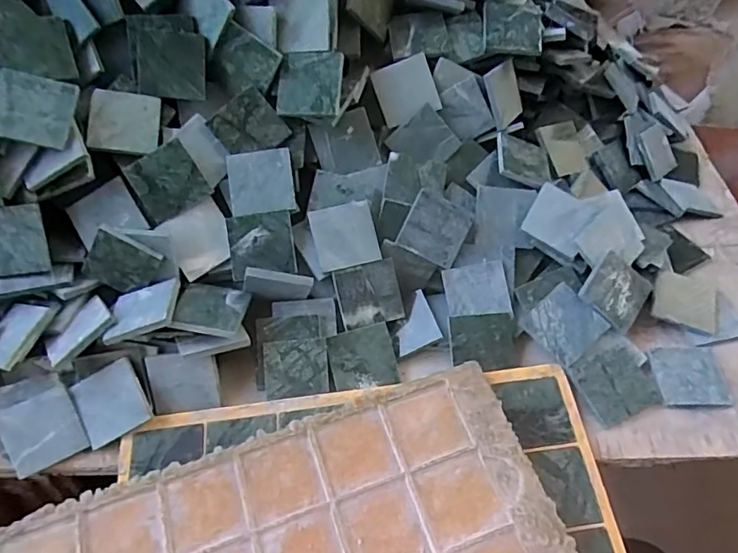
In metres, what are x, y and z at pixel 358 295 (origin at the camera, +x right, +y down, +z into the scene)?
(-0.008, 0.015, 0.418)

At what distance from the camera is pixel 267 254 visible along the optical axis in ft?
1.34

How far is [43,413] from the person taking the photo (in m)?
0.37

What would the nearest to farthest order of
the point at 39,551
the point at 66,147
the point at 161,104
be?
the point at 39,551
the point at 66,147
the point at 161,104

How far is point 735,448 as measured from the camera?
14.60 inches

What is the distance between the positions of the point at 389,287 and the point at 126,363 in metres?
0.20

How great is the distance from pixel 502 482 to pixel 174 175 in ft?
1.02

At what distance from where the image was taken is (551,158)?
1.547 ft

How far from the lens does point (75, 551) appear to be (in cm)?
33.3

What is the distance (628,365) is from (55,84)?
455mm

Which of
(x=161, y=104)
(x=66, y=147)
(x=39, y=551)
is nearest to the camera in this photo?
(x=39, y=551)

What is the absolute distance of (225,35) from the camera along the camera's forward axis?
0.40 m

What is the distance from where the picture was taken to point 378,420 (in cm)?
37.7

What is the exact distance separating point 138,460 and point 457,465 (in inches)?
8.53

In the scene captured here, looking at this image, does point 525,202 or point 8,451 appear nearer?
point 8,451

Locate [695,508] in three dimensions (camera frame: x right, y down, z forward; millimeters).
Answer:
(510, 363, 842)

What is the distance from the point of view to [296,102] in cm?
41.0

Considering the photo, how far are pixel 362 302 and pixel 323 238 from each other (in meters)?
0.06

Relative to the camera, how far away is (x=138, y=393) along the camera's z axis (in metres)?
0.38

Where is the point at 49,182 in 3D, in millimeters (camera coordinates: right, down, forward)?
(-225, -67, 382)

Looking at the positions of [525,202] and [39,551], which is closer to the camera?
[39,551]

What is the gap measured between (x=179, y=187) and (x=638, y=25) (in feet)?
2.43

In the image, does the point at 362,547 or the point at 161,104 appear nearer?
the point at 362,547
